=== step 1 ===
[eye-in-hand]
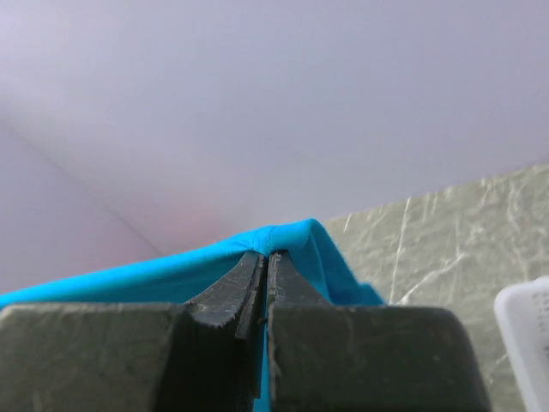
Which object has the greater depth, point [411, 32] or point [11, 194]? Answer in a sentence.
Point [11, 194] is the more distant one.

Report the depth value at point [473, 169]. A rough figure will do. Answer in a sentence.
The camera is 74 centimetres from point [473, 169].

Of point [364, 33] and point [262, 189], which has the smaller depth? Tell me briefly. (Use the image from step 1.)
Should be point [364, 33].

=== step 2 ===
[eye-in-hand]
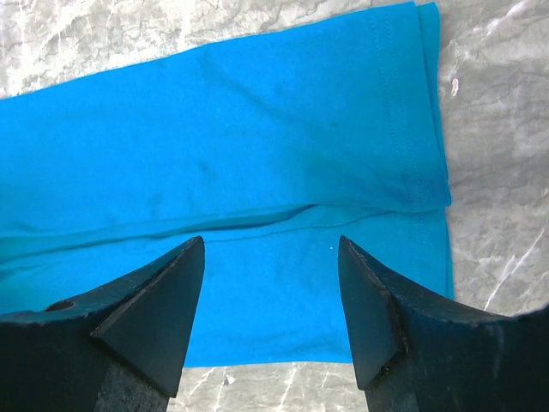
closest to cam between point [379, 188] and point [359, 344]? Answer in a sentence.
I'd say point [359, 344].

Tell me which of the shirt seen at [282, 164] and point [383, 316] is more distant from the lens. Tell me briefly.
The shirt seen at [282, 164], by depth.

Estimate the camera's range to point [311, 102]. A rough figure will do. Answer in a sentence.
I'd estimate 19 centimetres.

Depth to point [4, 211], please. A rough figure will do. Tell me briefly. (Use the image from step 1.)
Looks like 79 centimetres.

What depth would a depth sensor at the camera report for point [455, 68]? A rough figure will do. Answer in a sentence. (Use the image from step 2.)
It's about 18 centimetres away.

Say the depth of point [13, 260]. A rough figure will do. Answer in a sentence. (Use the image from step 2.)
The depth is 27 centimetres.

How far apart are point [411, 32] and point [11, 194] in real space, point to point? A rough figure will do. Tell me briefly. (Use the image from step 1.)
roughly 95 centimetres

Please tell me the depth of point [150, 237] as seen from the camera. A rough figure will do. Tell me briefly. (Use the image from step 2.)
24 centimetres.

